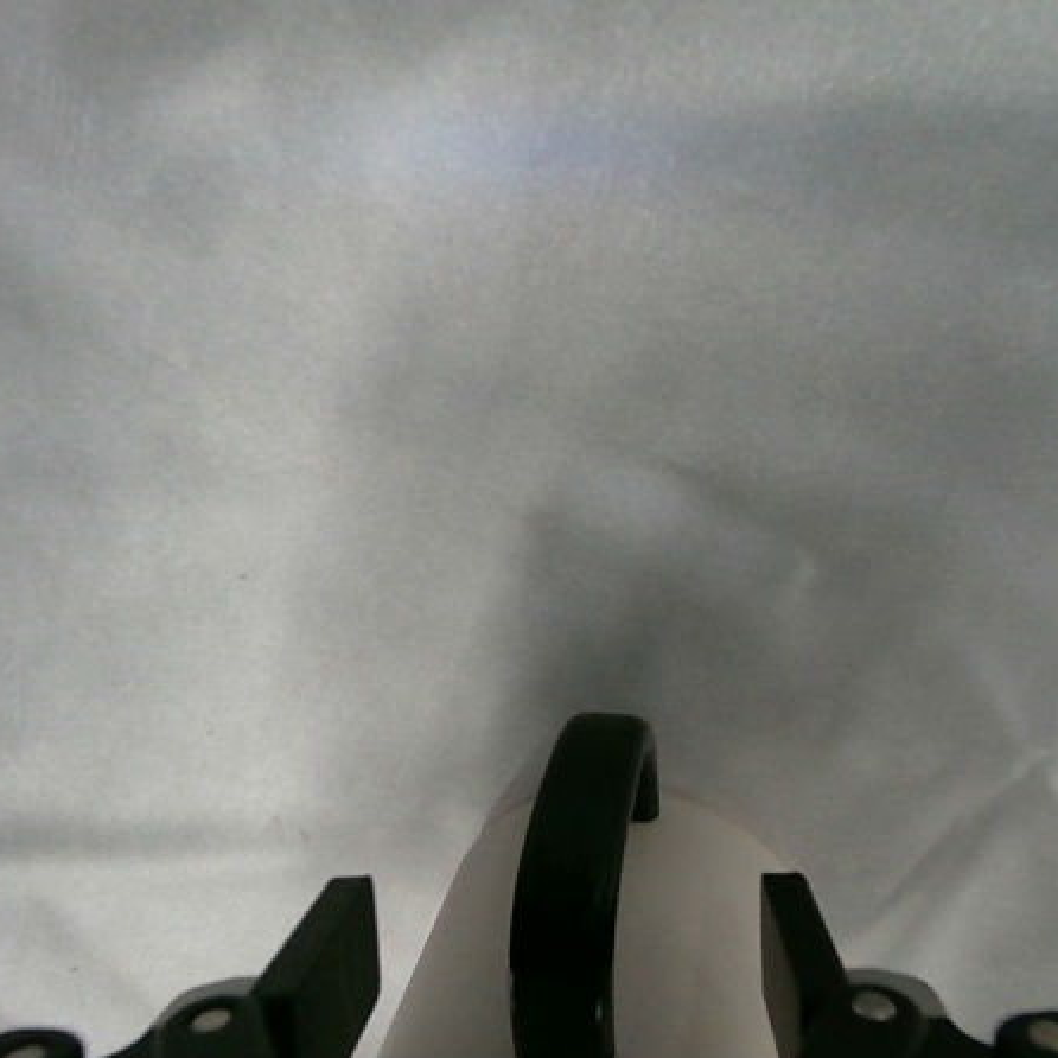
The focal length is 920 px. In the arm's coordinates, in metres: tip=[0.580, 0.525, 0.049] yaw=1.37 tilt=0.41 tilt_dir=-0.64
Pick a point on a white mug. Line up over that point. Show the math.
White mug: pixel (577, 997)
Where the gripper would land: (569, 907)
Gap right in the picture ≈ 0.008 m
Gap up in the picture ≈ 0.019 m, after correcting for the viewing angle (in raw pixels, the point is below the landing spot)
Picture right, in the arm's axes = (cos(yaw), sin(yaw)) = (cos(1.37), sin(1.37)) = (0.199, 0.980)
Picture up, in the arm's axes = (-sin(yaw), cos(yaw)) = (-0.980, 0.199)
Move = gap right × picture right + gap up × picture up = 0.008 × (0.199, 0.980) + 0.019 × (-0.980, 0.199) = (-0.017, 0.012) m
New position = tip + move = (0.580, 0.525) + (-0.017, 0.012) = (0.563, 0.537) m
Length of the move = √((-0.017)² + 0.012²) = 0.021 m
Lined up already (within 0.02 m)? 0.021 ≥ 0.02, so no
